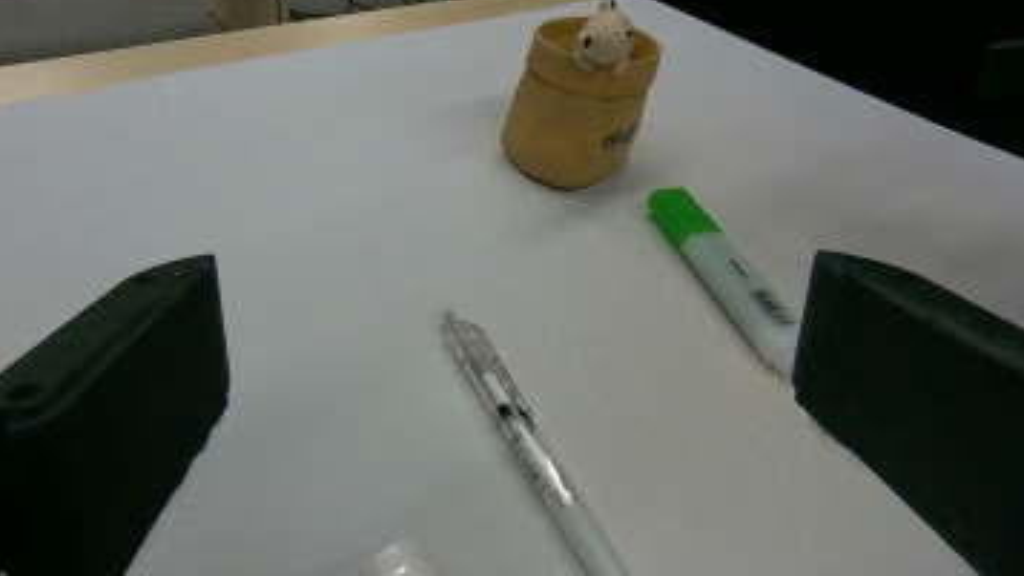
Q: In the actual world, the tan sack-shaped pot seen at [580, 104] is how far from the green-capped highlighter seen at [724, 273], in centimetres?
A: Looks like 11.2 centimetres.
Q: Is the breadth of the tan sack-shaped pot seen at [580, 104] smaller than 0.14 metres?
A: yes
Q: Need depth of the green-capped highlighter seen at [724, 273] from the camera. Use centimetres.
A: Around 29.7 centimetres.
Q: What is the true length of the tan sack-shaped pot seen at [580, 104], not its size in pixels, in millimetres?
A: 103 millimetres.
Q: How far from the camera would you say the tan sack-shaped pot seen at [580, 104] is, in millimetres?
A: Around 328 millimetres.
